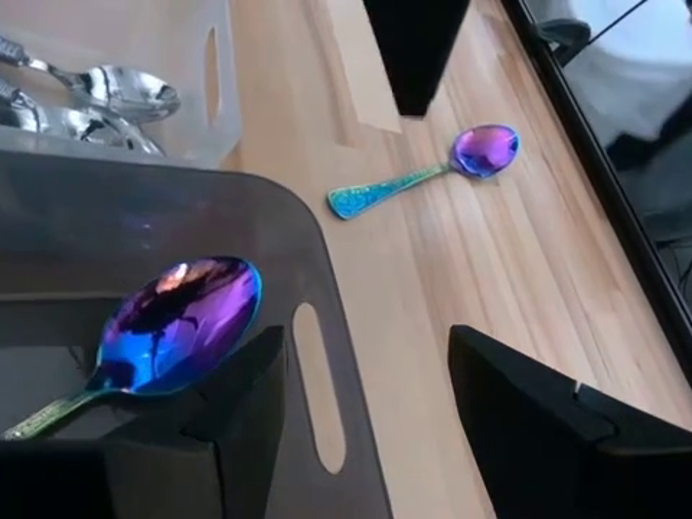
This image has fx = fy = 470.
The approach depth from the fingertips to the iridescent spoon at (483, 152) is about 27.8 centimeters.
The sideways and vertical offset from the gripper's axis to the shiny silver-bowled spoon at (118, 88) is 11.8 centimeters to the left and 5.5 centimeters up.
From the hand's current position, the iridescent spoon at (483, 152) is to the right.
Looking down the gripper's axis, the fingertips are behind the shiny silver-bowled spoon at (118, 88) by 15.4 centimeters.
